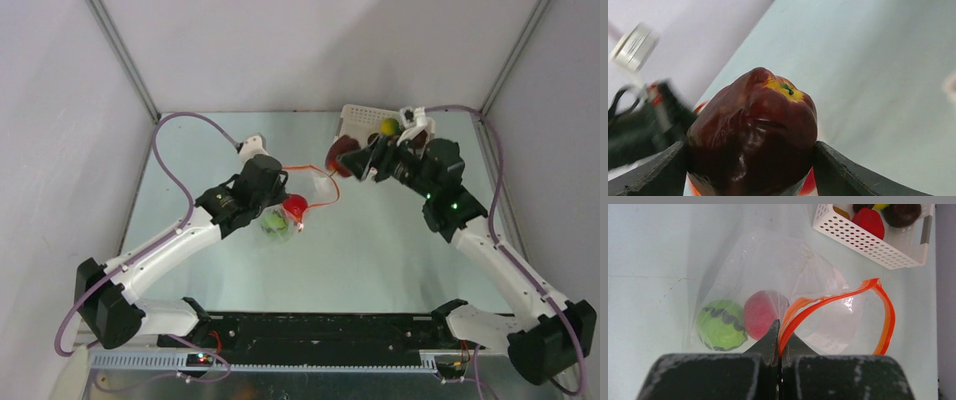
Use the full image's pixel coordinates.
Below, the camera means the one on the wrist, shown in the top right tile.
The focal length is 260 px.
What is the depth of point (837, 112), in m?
0.512
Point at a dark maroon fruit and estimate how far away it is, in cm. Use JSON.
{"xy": [753, 140], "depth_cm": 11.2}
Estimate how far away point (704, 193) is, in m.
0.132
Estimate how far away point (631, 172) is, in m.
0.097
